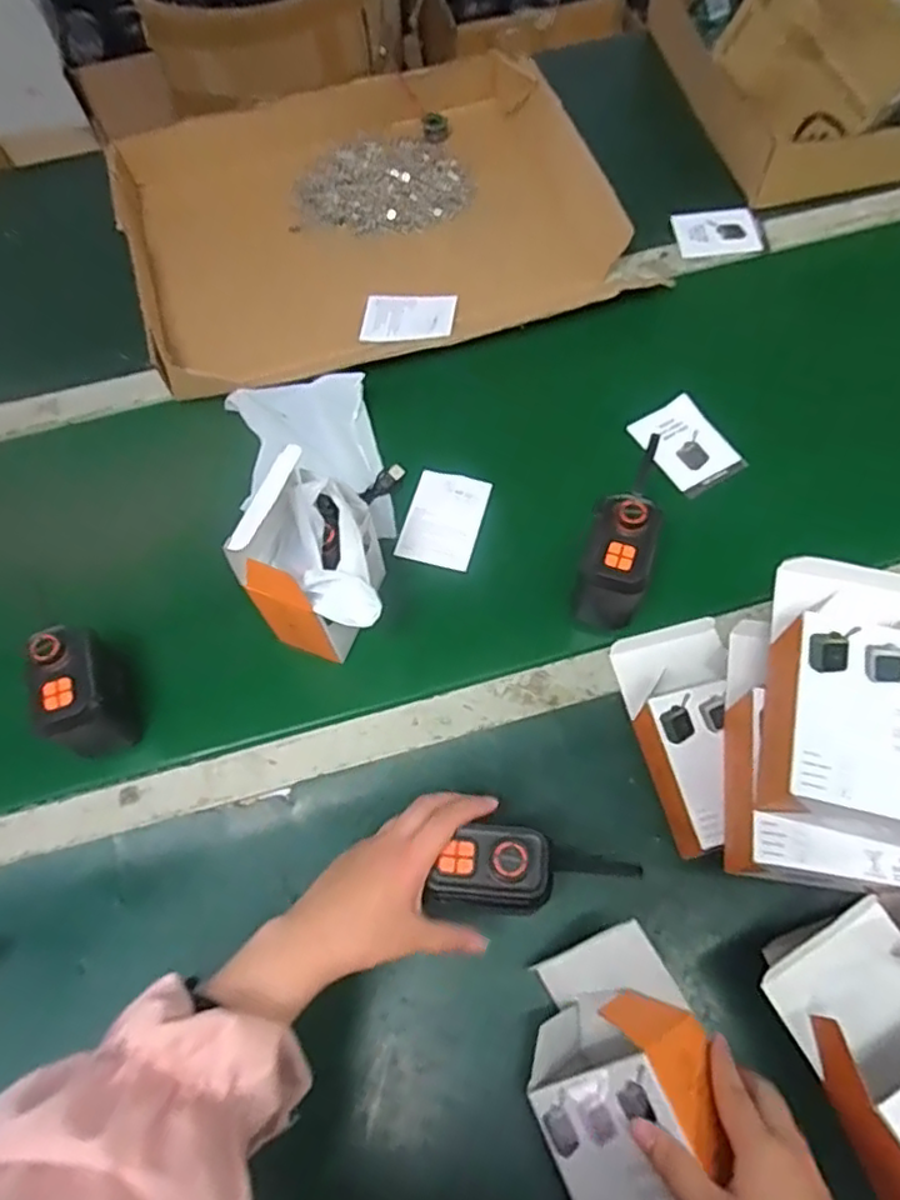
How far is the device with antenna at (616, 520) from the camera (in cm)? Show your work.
Edges: (655, 433), (605, 632)
True size ≈ 17.5 cm
Size in the image = √((655 - 605)² + (632 - 433)²) = 205 px
Focal length ≈ 730 px
Distance = focal length · true size / size in the image = 730 · 17.5 / 205 = 62.3 cm
